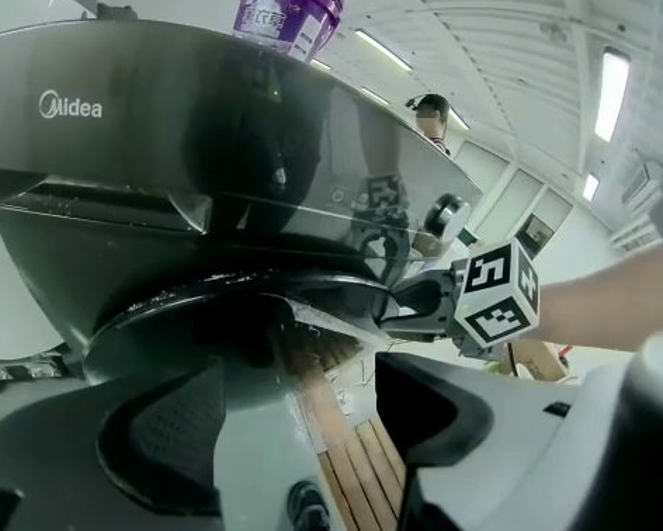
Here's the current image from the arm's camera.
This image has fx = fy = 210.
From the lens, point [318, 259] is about 213 mm away.
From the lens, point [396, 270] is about 308 mm away.
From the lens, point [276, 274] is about 179 mm away.
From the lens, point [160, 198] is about 106 mm away.
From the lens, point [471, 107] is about 3313 mm away.
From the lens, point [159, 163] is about 92 mm away.
